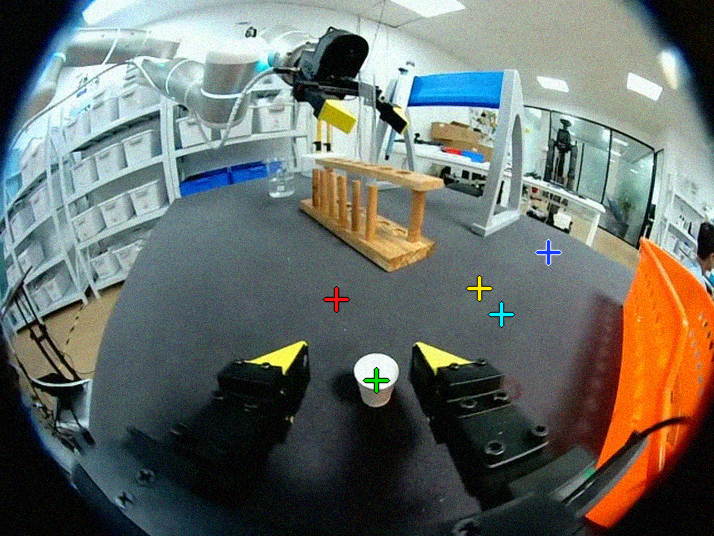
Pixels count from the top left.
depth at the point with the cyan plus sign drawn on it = 17 cm
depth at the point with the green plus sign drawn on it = 10 cm
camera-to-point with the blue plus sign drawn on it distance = 26 cm
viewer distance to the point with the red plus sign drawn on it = 19 cm
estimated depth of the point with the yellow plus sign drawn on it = 20 cm
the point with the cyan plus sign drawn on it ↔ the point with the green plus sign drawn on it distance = 13 cm
